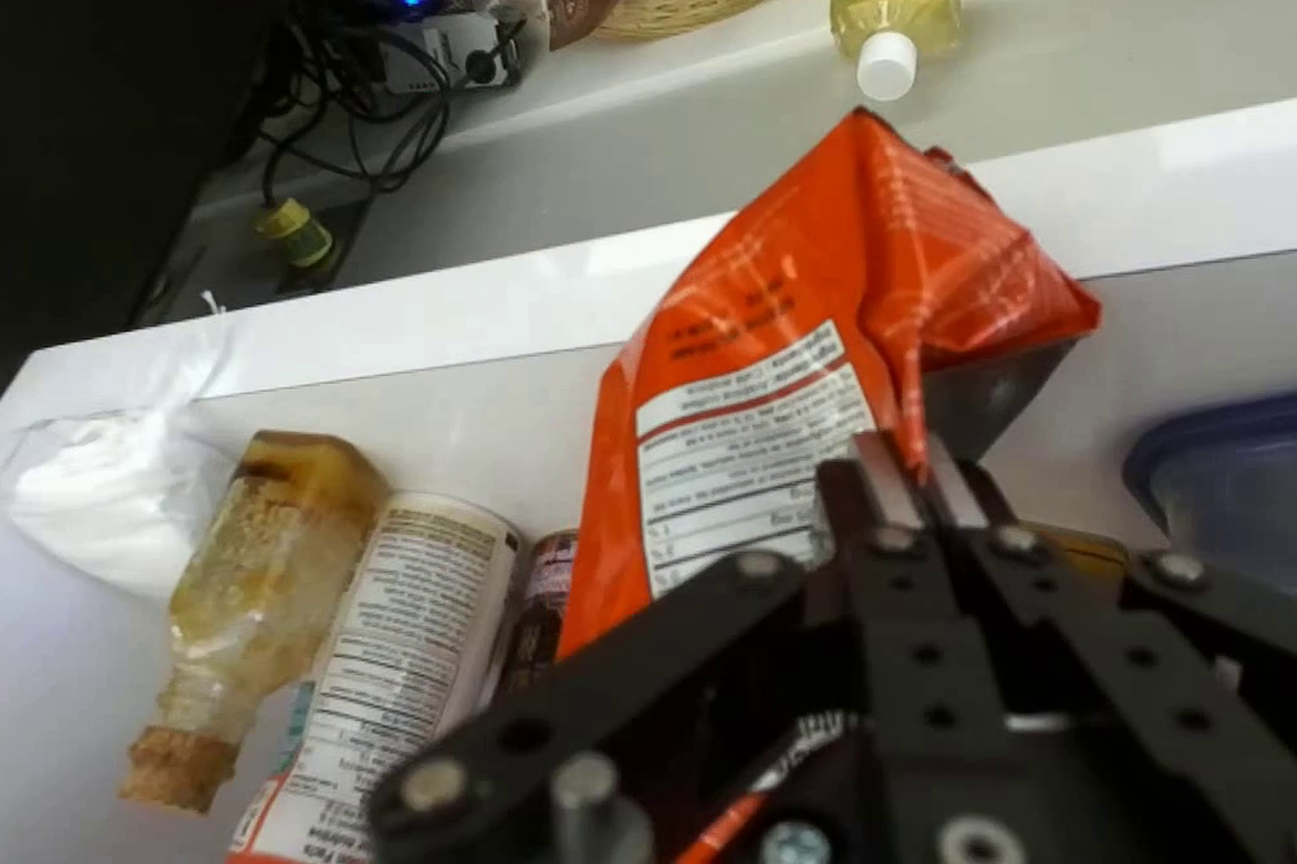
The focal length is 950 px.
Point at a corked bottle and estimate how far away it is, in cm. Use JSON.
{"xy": [262, 578], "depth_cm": 30.9}
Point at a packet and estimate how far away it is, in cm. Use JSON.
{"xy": [690, 357], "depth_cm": 18.4}
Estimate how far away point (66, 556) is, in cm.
36.4
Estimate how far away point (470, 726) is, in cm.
9.3
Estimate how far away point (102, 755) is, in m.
0.377
